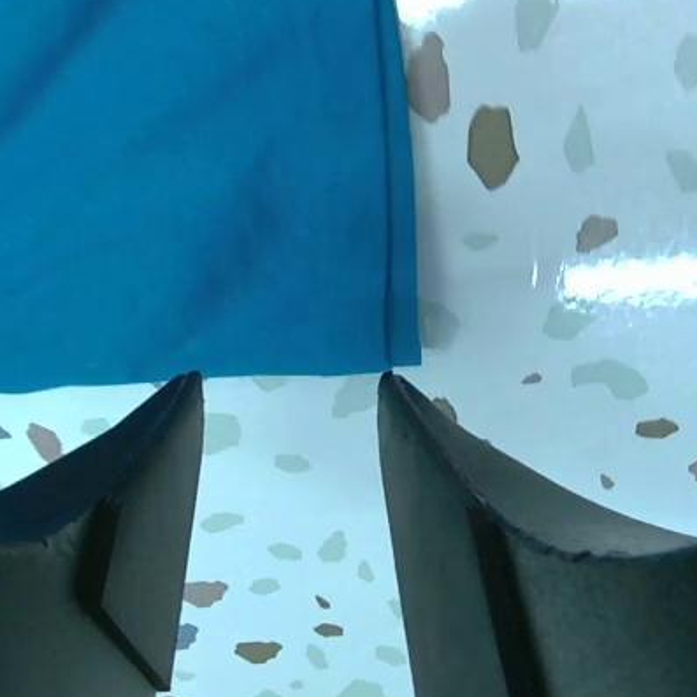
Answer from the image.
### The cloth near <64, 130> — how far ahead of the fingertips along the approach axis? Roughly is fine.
Roughly 9 cm

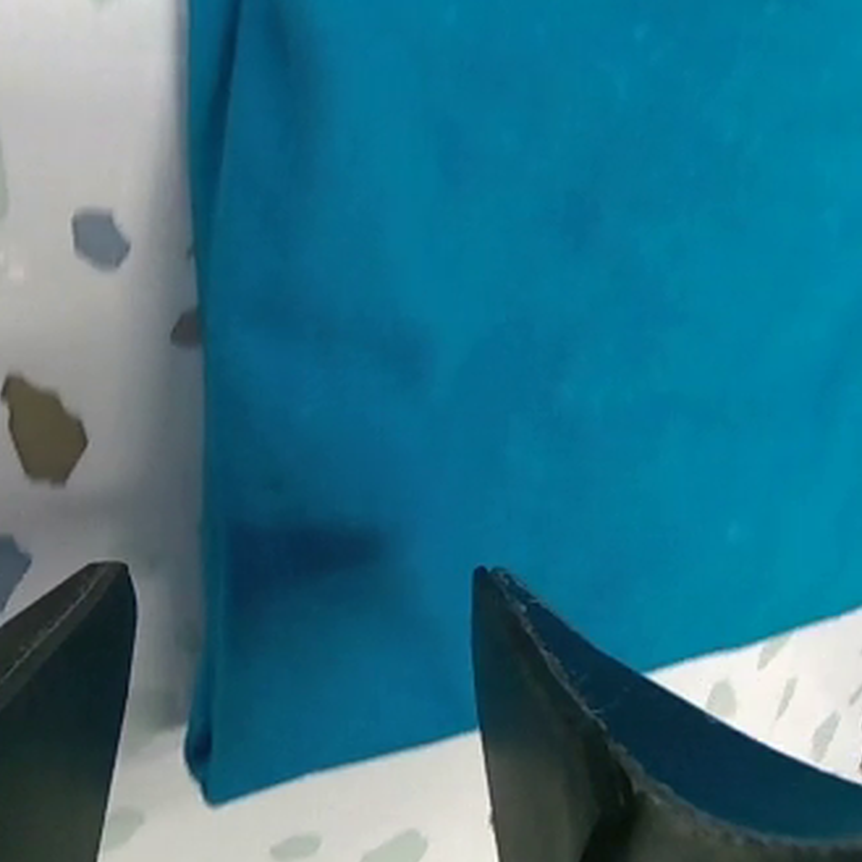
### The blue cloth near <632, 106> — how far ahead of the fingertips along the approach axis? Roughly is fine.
Roughly 7 cm

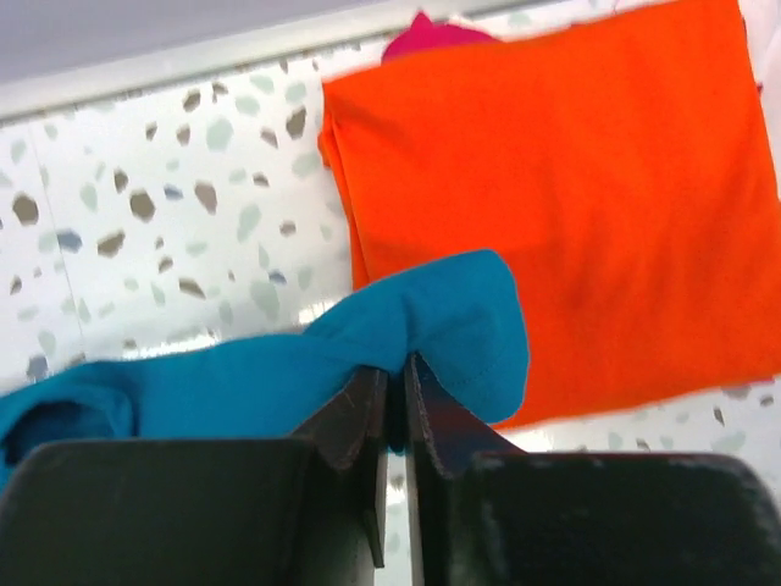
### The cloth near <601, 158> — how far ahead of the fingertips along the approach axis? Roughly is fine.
Roughly 13 cm

